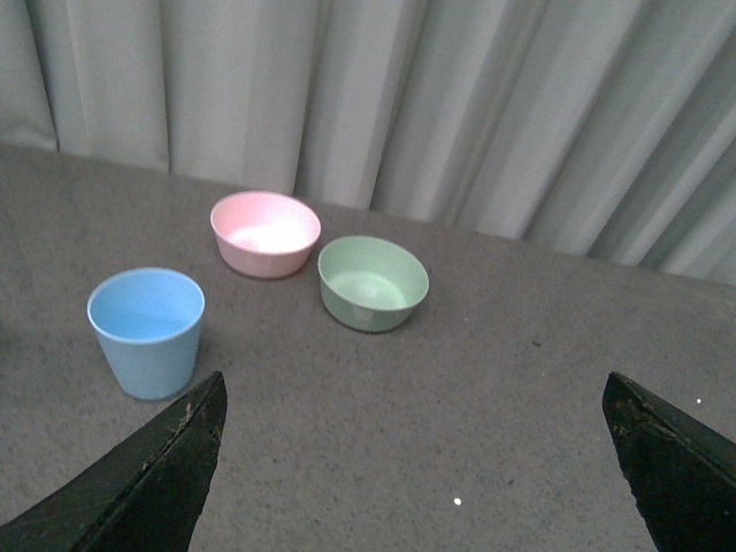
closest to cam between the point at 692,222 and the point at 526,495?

the point at 526,495

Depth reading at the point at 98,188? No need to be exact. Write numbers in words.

fifty-four centimetres

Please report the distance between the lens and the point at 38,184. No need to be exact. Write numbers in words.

fifty-two centimetres

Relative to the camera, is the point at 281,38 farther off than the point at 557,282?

no

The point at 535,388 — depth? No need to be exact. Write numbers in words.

forty-eight centimetres

